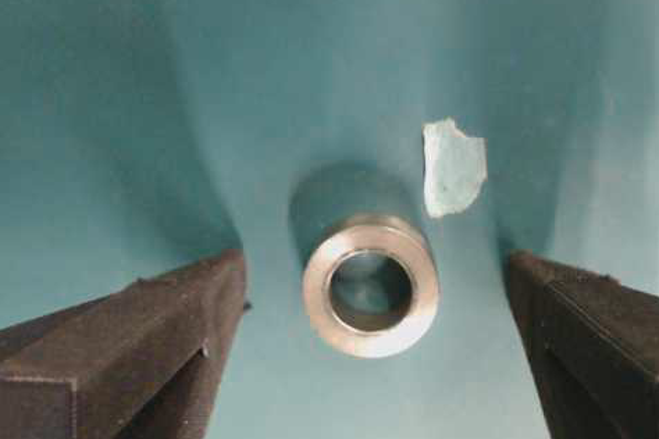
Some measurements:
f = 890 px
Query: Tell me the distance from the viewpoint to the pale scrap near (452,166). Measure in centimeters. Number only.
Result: 16.5
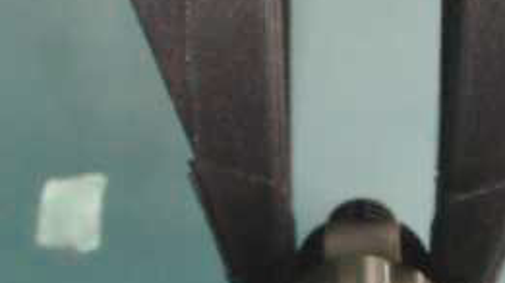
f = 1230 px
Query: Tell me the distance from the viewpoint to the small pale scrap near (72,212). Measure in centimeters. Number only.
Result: 24.4
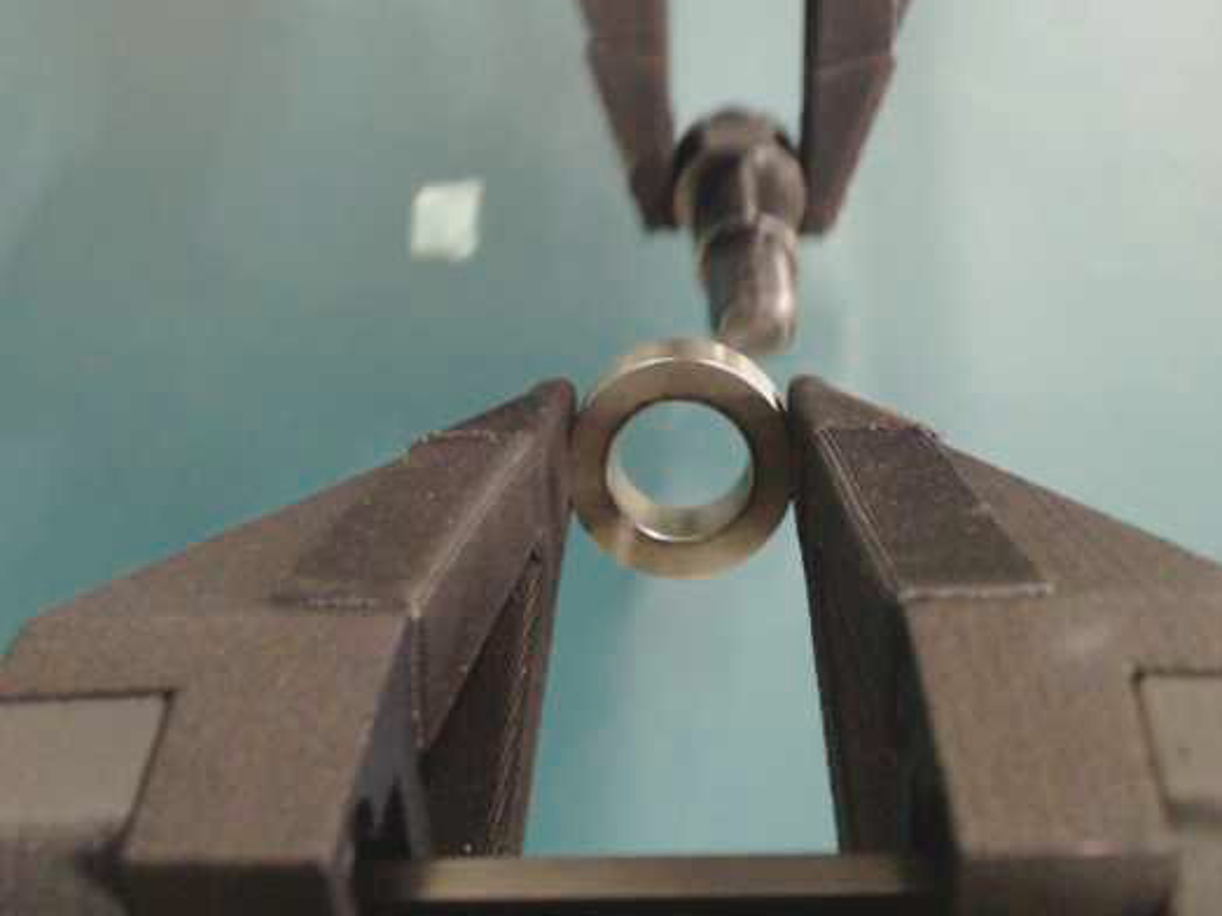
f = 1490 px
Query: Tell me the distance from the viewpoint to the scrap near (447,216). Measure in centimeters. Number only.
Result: 29.2
